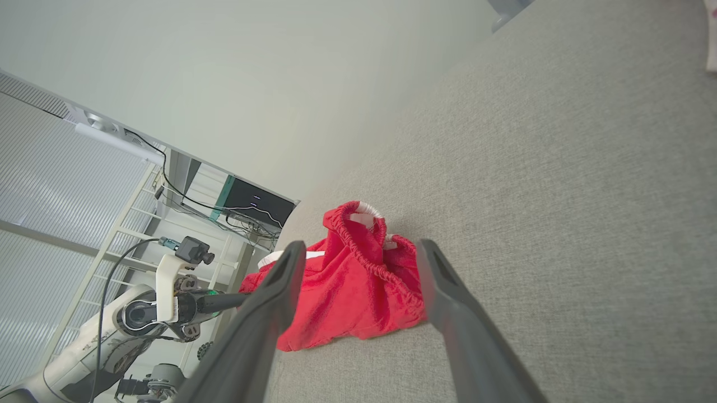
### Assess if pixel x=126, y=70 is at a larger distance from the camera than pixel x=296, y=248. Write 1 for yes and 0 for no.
1

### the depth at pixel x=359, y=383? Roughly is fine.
247 mm.

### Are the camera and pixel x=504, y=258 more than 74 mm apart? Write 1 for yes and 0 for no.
1

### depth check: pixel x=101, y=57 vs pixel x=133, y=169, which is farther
Pixel x=133, y=169.

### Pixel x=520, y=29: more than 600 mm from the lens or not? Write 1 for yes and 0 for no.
0

